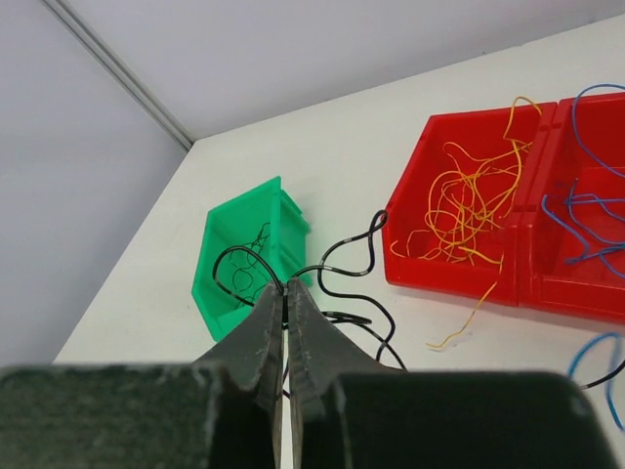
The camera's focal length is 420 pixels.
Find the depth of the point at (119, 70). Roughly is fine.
Roughly 90 centimetres
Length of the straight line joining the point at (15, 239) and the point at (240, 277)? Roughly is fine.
Roughly 48 centimetres
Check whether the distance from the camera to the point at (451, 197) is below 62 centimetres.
Yes
